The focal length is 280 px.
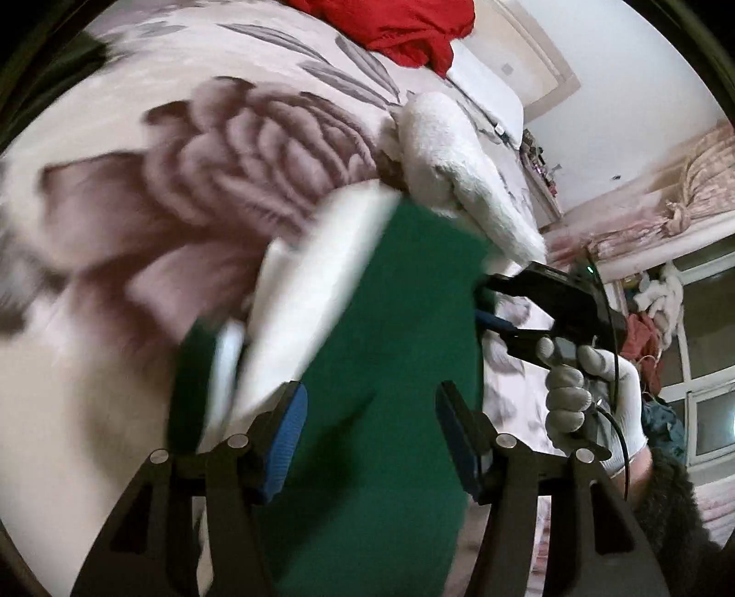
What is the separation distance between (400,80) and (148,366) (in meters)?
0.687

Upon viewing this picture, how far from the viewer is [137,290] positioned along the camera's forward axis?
0.444 ft

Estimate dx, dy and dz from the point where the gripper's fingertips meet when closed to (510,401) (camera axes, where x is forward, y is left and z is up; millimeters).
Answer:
(262, -222, -105)

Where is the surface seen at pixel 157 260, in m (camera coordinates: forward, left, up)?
(0.147, 0.140, 0.034)

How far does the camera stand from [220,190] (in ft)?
0.612

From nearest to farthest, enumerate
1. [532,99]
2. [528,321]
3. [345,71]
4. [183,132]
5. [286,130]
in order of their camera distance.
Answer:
[183,132]
[286,130]
[345,71]
[528,321]
[532,99]

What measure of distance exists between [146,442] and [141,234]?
13.4 cm

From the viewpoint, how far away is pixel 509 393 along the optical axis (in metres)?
0.396

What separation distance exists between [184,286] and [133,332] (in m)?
0.047

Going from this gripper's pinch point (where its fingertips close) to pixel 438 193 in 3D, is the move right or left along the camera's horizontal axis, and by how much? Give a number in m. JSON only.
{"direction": "right", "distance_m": 0.071}

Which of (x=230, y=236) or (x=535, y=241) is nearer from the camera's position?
(x=230, y=236)

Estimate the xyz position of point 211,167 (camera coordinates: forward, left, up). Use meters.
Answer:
(0.184, 0.129, 0.118)

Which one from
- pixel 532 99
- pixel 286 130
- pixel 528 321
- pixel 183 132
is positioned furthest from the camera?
pixel 532 99

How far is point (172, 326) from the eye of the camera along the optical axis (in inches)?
5.79

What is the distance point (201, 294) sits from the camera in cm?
16.4

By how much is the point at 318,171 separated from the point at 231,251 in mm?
131

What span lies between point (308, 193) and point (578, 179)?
1944 mm

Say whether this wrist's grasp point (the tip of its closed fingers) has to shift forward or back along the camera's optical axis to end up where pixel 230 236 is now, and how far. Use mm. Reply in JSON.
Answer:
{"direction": "forward", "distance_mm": 56}

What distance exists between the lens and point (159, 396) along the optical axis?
132mm

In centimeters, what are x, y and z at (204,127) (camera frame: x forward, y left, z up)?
(18.3, 14.8, 16.6)

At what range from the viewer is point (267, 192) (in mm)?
214

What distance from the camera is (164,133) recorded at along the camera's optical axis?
0.157 m

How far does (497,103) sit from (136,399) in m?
1.242

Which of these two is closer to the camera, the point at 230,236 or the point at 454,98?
the point at 230,236

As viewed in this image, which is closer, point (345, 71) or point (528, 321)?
point (345, 71)

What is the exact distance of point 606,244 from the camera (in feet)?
3.259

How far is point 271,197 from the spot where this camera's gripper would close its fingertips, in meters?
0.177
